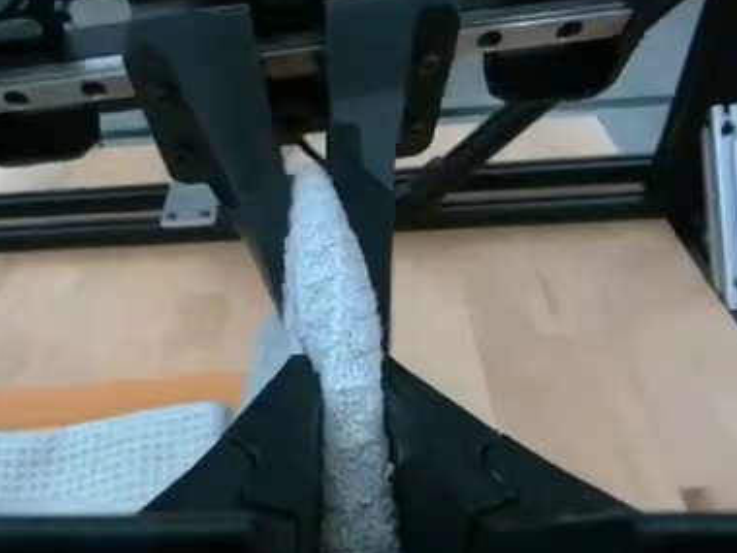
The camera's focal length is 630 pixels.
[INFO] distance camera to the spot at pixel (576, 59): 19 centimeters
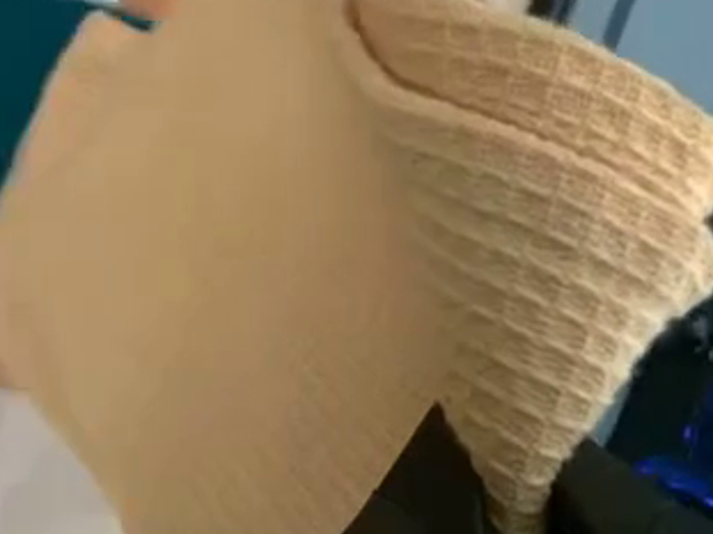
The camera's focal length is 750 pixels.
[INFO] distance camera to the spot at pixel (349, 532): 7 centimeters
